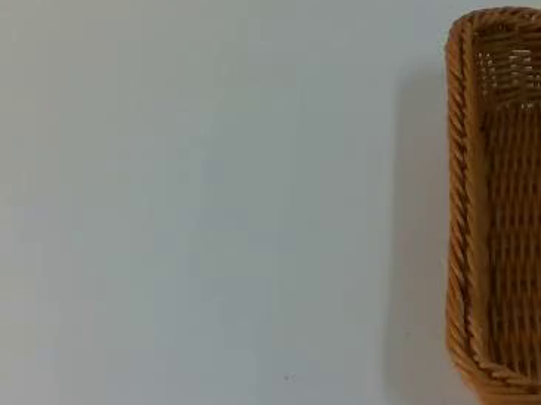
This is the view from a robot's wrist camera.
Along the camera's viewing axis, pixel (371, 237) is fifty-four centimetres out.
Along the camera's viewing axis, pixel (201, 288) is fifty-one centimetres out.
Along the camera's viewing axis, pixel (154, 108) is sixty-two centimetres out.
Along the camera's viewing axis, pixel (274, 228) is fifty-four centimetres out.
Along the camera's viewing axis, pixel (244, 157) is fifty-nine centimetres out.
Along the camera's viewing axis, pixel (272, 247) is fifty-three centimetres out.
